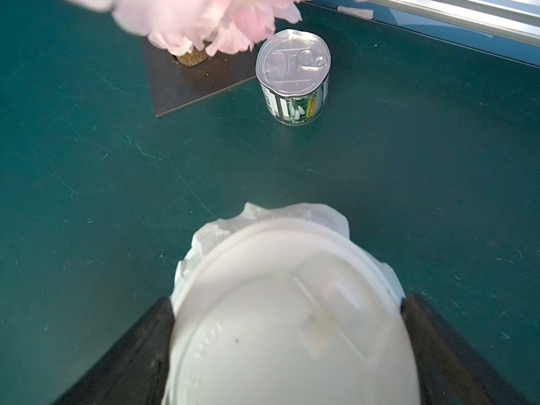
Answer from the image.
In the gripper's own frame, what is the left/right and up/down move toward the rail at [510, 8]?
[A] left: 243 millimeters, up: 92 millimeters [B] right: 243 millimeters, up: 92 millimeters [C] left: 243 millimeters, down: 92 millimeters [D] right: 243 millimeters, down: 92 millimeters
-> B
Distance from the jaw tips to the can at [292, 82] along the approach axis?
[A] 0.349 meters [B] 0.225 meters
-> B
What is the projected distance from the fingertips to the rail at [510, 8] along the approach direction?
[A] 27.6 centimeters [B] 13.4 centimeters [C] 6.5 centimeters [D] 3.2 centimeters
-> A
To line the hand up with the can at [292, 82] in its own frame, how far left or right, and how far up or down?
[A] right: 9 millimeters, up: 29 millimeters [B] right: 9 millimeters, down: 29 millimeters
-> A
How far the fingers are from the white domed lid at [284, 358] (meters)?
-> 0.016 meters
